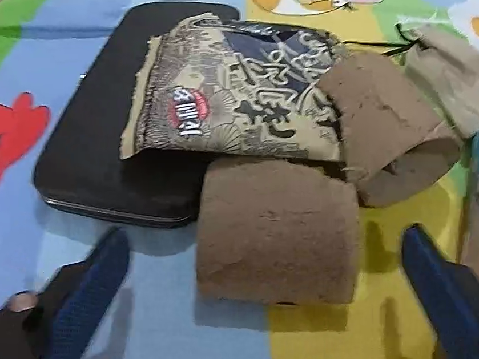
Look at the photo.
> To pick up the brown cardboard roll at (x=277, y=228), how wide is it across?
0.053 meters.
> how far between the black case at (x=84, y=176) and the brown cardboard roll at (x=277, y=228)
0.083 meters.
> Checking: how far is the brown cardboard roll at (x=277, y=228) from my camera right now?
0.113 meters.
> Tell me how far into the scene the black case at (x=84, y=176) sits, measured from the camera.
0.133 meters.
